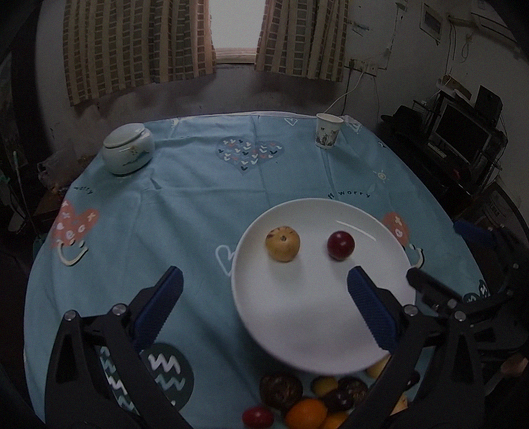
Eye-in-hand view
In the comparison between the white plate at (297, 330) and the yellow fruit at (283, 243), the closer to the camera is the white plate.
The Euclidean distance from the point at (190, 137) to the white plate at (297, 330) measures 49cm.
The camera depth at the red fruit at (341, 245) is 25cm.
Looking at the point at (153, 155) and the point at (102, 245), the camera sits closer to the point at (102, 245).
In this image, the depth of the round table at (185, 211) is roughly 32cm.
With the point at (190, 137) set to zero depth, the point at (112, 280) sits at -27cm.
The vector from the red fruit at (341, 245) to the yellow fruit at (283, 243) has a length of 8cm.
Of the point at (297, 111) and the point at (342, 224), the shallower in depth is the point at (342, 224).
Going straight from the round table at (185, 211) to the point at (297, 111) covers 102cm.
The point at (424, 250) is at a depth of 29cm.
